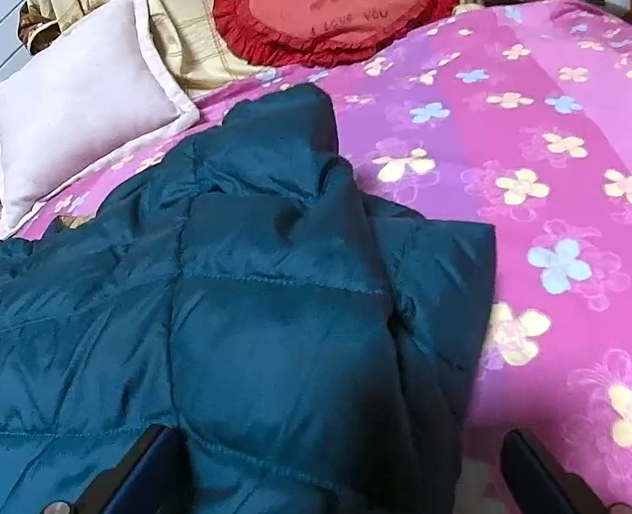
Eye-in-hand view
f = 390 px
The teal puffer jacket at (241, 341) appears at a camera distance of 113 mm.
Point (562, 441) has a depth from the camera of 121 mm.
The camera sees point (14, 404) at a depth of 122 mm.
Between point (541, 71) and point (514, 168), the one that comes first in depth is point (514, 168).
